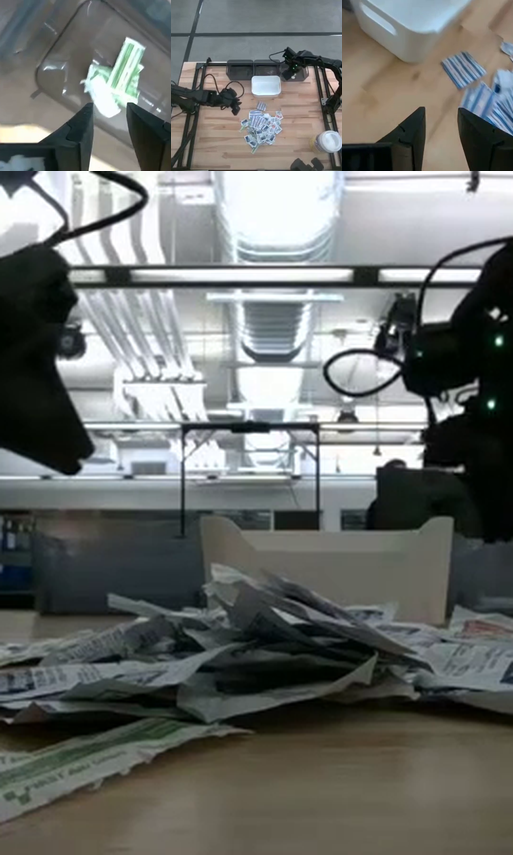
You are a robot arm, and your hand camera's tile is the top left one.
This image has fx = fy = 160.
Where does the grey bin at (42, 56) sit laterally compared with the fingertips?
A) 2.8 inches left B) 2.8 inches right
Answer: A) 2.8 inches left
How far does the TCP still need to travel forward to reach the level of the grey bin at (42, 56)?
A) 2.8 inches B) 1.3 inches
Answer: A) 2.8 inches
